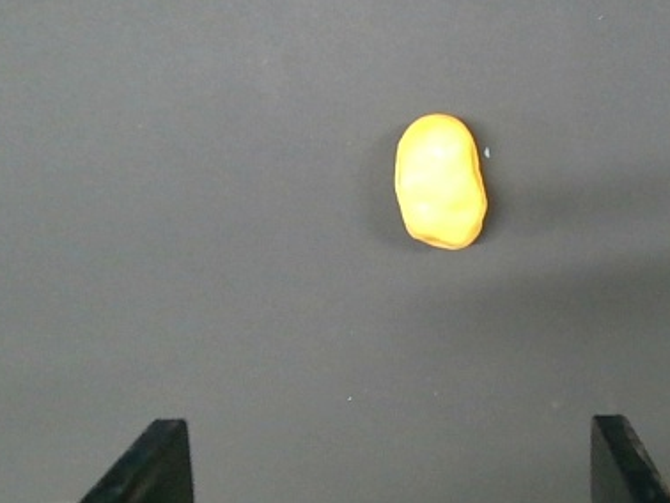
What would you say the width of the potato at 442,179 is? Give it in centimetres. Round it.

Roughly 6 centimetres.

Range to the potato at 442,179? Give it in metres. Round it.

Roughly 0.44 metres.

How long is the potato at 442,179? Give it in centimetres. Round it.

Roughly 9 centimetres.

